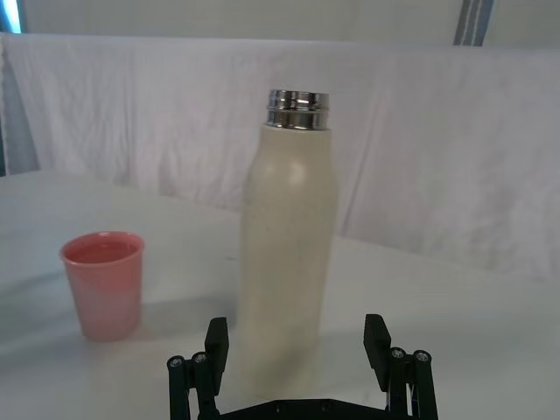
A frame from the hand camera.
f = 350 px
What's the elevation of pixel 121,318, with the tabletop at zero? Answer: 23 millimetres
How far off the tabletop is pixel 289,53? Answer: 285 millimetres
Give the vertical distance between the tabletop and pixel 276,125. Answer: 203 millimetres
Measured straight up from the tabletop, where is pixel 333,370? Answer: 0 millimetres
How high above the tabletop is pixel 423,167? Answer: 125 millimetres
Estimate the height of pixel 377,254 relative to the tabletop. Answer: 0 millimetres
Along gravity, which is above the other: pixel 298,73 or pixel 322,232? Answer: pixel 298,73
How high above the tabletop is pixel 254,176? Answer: 171 millimetres
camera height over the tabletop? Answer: 225 millimetres
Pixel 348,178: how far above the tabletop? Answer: 88 millimetres
